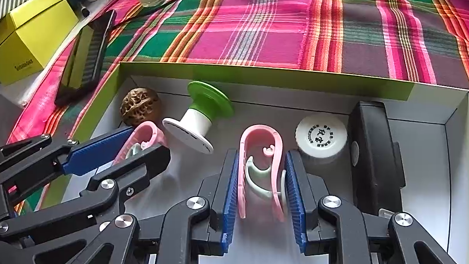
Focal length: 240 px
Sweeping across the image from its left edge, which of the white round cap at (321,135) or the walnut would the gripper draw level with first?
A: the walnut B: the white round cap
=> A
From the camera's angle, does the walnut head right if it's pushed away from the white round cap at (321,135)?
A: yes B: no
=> B
